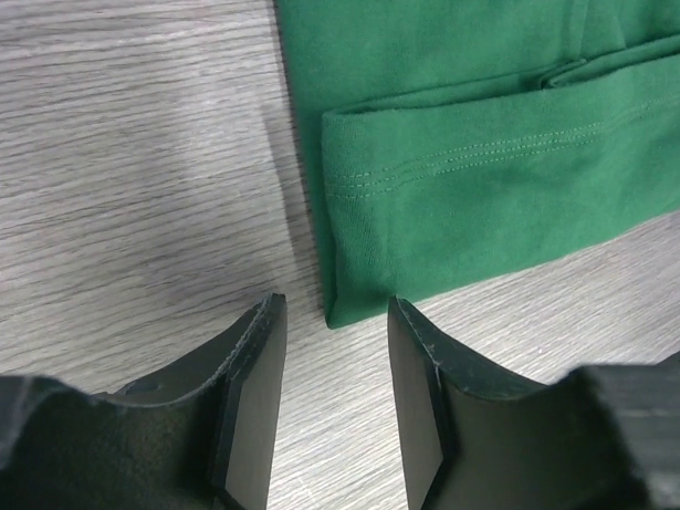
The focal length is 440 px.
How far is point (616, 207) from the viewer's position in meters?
0.19

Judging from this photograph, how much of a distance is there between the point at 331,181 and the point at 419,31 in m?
0.06

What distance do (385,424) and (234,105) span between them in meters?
0.14

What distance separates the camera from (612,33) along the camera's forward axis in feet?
0.58

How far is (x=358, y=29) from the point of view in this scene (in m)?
0.13

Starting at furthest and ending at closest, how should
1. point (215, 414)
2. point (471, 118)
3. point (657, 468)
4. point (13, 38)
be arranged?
point (471, 118), point (13, 38), point (215, 414), point (657, 468)

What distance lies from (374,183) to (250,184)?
40 mm

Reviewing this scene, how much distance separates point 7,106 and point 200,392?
3.76 inches

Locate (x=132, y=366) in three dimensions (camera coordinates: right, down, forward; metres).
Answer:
(-0.066, 0.036, 0.138)

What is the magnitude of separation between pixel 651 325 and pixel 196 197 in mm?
281

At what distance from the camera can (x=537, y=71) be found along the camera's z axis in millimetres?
167

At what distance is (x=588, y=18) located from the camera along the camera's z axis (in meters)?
0.17

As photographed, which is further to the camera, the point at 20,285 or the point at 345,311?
the point at 345,311

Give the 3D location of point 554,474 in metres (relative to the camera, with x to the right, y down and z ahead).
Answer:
(0.021, 0.021, 0.042)

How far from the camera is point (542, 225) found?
0.571 feet

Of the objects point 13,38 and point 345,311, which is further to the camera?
point 345,311

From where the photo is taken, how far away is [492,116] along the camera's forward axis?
15.5cm

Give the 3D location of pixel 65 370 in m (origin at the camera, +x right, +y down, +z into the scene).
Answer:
(-0.082, 0.035, 0.130)

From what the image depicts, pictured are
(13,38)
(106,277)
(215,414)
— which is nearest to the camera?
(215,414)

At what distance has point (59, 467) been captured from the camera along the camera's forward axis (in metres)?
0.04

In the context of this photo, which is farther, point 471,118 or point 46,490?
point 471,118

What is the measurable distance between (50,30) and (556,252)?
0.631 ft

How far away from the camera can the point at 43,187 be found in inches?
4.62
